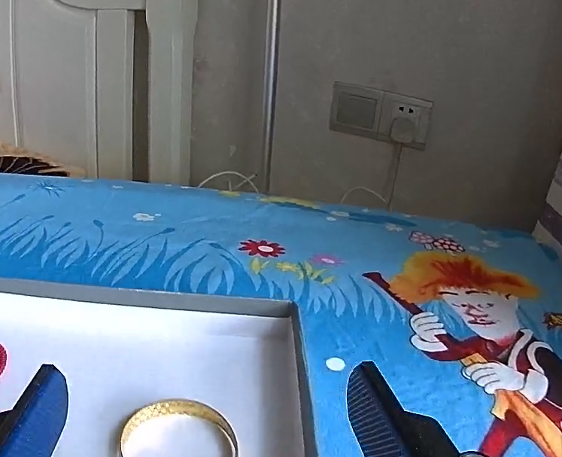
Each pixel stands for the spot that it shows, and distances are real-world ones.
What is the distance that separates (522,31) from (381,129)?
1.049ft

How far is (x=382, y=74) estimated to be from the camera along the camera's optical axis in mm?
769

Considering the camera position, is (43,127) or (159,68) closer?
(159,68)

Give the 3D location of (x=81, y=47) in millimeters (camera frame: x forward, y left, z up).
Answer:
(833, 392, 376)

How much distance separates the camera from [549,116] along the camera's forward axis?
0.707 m

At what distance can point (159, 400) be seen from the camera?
0.246m

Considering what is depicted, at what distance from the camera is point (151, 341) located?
287mm

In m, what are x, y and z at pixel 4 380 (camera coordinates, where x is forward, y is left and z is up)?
(0.234, 0.165, -0.092)

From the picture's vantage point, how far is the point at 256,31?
2.600ft

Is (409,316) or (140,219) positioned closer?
(409,316)

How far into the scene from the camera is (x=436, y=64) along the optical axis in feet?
2.416

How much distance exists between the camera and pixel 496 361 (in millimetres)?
318

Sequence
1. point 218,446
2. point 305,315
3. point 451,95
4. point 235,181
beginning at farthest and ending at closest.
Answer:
point 235,181
point 451,95
point 305,315
point 218,446

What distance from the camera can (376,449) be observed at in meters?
0.093

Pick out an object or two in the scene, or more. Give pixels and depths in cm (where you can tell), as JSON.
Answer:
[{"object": "gold bangle", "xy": [180, 449]}, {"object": "shallow white tray", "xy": [71, 315], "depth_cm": 28.7}]

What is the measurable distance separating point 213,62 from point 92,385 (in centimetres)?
71.4

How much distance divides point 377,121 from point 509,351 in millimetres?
550

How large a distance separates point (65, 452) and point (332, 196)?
72.4 centimetres
